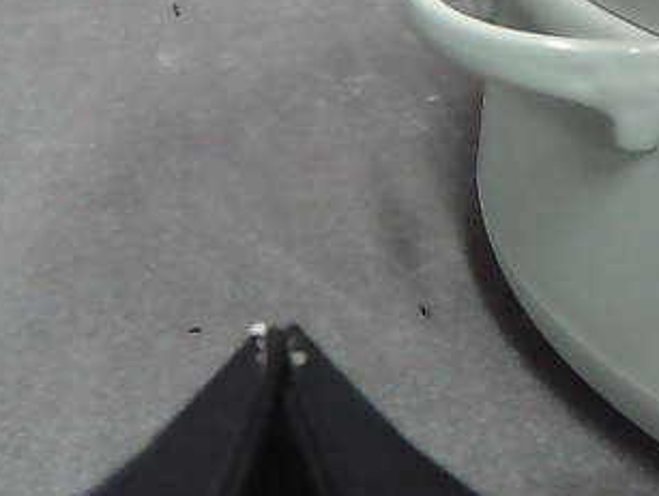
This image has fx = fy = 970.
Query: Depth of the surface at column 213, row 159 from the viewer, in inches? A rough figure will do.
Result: 15 inches
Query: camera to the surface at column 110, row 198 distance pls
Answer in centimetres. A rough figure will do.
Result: 36 centimetres
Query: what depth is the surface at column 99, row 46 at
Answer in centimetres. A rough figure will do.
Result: 46 centimetres
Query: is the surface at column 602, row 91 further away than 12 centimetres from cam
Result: Yes
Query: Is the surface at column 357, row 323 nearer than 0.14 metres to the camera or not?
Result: No
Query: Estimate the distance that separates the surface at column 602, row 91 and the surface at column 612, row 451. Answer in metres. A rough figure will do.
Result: 0.11 metres
